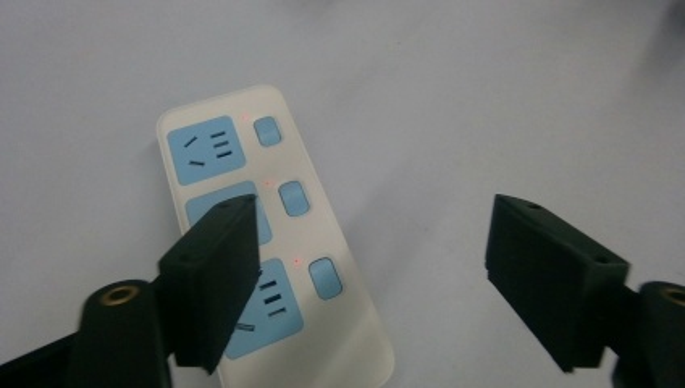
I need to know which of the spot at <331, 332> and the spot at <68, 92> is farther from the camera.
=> spot at <68, 92>
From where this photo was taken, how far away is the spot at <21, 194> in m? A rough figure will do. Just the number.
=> 0.20
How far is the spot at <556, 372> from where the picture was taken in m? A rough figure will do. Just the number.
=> 0.18
